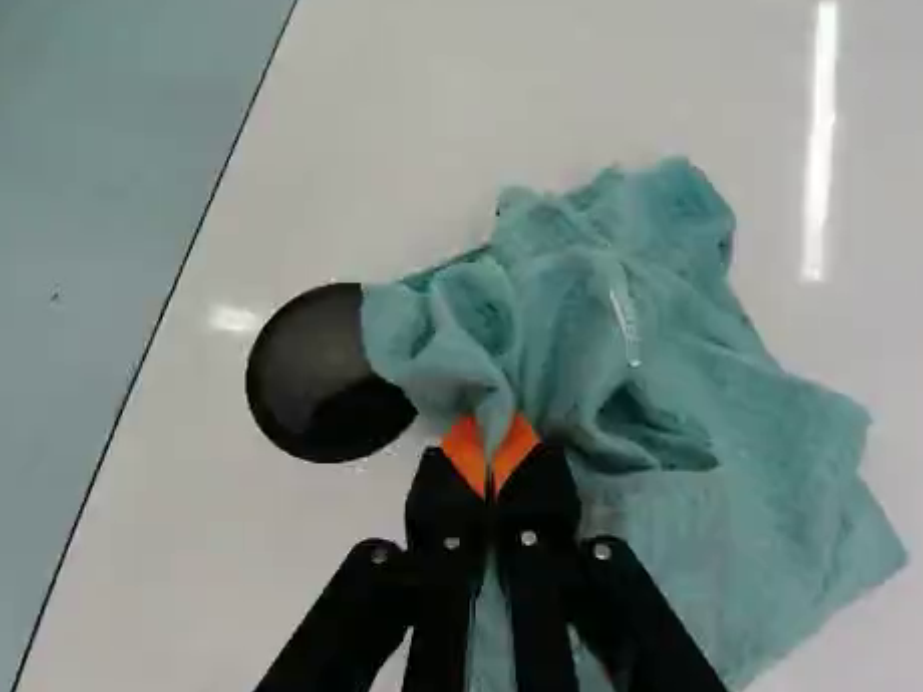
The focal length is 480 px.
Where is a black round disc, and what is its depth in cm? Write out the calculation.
Location: (322, 404)
Edge pixels: (285, 304), (354, 457)
Size in pixels = √((354 − 285)² + (457 − 304)²) = 168 px
Physical size ≈ 8.6 cm
Distance from the camera = focal length × physical size ÷ size in pixels = 480 × 8.6 ÷ 168 = 24.6 cm
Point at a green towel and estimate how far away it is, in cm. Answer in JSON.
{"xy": [598, 323], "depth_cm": 17.6}
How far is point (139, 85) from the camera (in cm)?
123.5
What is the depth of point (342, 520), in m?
0.213
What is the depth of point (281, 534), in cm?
21.1
